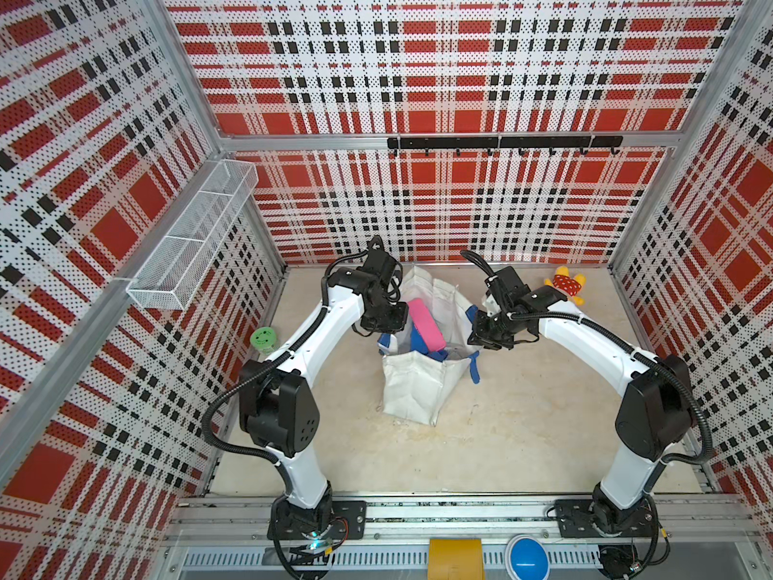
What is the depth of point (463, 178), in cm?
103.1
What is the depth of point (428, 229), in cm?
117.9
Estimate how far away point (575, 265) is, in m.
1.271
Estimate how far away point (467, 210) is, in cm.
112.5
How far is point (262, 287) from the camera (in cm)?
118.3
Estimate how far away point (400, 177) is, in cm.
102.1
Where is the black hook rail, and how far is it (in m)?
(513, 145), 0.926 m
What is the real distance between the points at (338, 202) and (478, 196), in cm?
42.9
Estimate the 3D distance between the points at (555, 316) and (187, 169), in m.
0.871
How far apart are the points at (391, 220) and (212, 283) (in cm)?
53.8
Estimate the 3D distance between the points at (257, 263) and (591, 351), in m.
1.034
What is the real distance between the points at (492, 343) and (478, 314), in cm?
7.1
